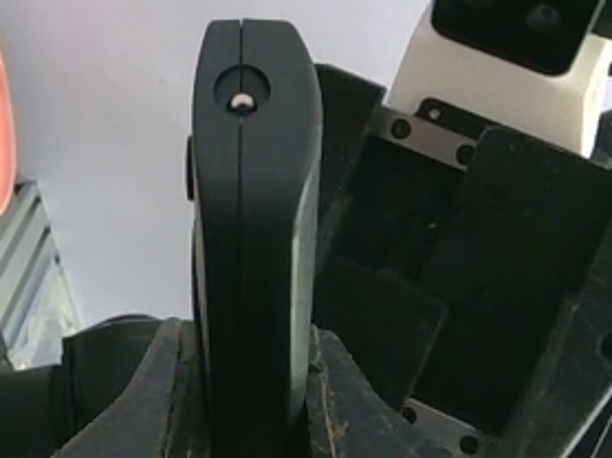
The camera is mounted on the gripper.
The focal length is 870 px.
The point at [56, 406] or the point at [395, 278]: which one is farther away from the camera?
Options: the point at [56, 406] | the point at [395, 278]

the point at [56, 406]

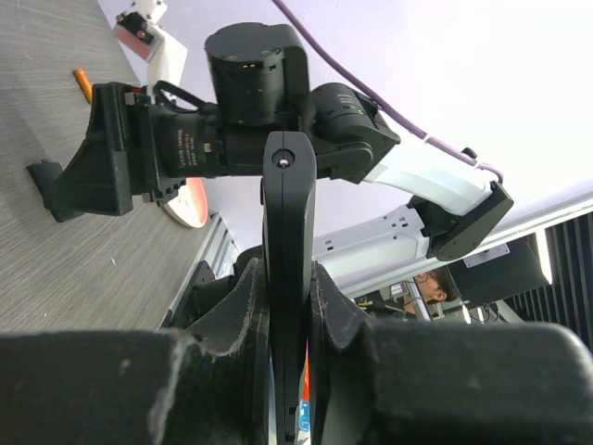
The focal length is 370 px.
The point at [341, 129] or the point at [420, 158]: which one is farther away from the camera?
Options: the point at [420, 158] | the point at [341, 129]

the point at [420, 158]

